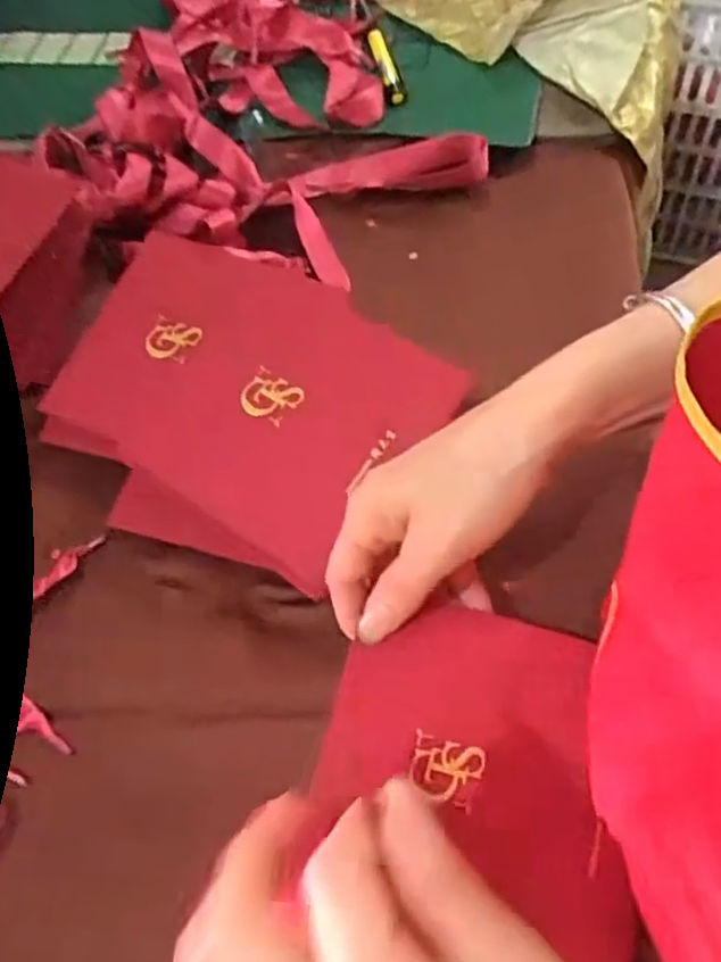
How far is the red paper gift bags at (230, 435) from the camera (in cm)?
40.7
